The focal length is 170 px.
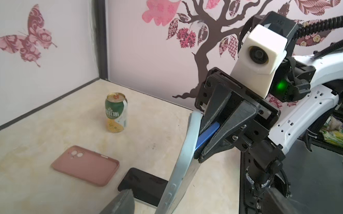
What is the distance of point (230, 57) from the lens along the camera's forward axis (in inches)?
27.88

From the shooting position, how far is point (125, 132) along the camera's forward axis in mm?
628

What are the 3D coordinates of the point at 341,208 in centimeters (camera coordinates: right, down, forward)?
(52.2, 29.4, 47.1)

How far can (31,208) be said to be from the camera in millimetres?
417

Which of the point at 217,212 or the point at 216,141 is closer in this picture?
the point at 216,141

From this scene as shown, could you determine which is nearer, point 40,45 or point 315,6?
point 315,6

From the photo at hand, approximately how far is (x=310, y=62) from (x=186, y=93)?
1.925 ft

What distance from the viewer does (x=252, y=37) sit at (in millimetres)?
140

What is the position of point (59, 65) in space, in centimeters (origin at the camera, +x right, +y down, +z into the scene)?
(-44.2, -15.8, 76.6)

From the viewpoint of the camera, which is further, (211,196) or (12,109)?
(12,109)

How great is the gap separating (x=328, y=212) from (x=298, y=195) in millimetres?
88

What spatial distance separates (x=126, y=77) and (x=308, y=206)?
2.962 ft

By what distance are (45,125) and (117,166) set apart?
286mm

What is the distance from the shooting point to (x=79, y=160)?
517 mm

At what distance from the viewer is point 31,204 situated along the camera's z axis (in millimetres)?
422

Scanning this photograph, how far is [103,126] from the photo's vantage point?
640 mm

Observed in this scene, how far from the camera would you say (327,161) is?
629 millimetres
